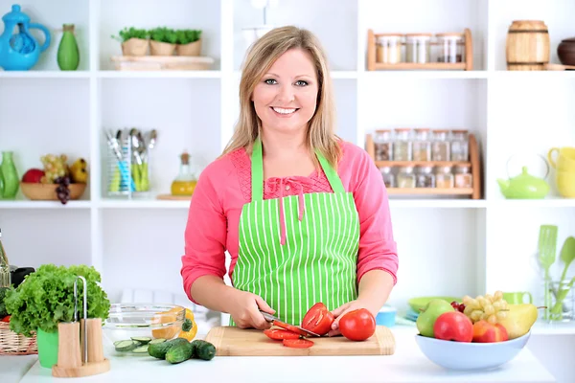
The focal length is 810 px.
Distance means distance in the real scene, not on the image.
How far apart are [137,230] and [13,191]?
1.95 ft

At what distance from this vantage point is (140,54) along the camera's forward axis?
3682mm

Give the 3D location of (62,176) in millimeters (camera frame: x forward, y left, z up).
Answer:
(3658, 1012, 67)

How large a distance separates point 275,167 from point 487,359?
866mm

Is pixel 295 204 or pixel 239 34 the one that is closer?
pixel 295 204

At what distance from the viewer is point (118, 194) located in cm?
374

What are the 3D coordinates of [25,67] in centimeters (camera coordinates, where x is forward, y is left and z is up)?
(370, 119, 57)

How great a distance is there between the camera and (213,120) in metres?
3.85

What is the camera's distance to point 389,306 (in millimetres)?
3654

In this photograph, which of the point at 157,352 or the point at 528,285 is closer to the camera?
the point at 157,352

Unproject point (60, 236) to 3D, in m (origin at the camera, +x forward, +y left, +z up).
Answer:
(3.88, 1.08, -0.21)

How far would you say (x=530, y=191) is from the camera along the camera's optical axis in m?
3.63

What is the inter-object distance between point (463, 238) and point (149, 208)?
1510mm

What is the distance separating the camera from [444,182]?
3.71 meters

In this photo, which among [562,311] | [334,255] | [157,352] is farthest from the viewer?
[562,311]

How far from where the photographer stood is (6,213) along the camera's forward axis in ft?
12.7

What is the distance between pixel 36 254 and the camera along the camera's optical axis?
3.88m

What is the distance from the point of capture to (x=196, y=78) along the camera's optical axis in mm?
3758

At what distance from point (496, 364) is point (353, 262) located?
25.3 inches

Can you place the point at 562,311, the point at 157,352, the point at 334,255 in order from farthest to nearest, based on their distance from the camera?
the point at 562,311
the point at 334,255
the point at 157,352

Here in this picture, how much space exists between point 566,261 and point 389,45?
1309 mm

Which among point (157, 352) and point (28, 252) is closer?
point (157, 352)

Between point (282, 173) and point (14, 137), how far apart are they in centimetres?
207
